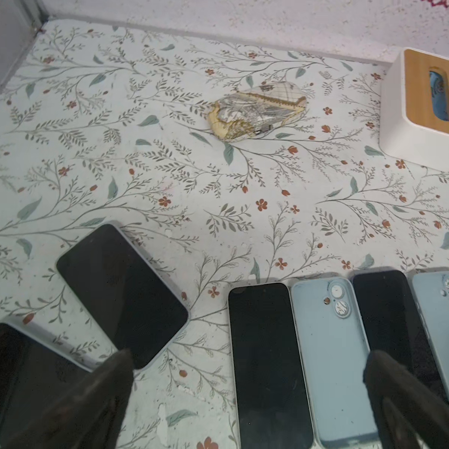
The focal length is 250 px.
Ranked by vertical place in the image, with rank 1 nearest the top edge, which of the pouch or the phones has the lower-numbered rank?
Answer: the pouch
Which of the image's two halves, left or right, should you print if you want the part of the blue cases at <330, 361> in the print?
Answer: right
